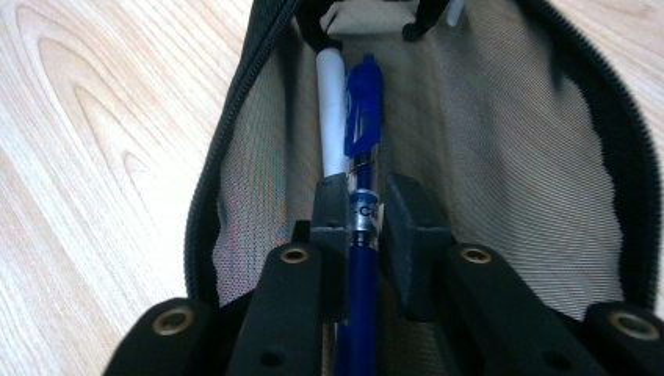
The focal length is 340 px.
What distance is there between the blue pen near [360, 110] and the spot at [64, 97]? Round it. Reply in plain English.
The distance is about 15 centimeters.

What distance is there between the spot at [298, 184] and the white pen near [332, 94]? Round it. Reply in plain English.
The distance is about 4 centimeters.

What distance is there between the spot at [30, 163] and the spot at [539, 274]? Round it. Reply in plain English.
The distance is about 24 centimeters.

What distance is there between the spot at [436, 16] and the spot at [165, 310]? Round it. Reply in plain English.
The distance is about 16 centimeters.

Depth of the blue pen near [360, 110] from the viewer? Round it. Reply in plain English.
I'd say 13 centimeters.

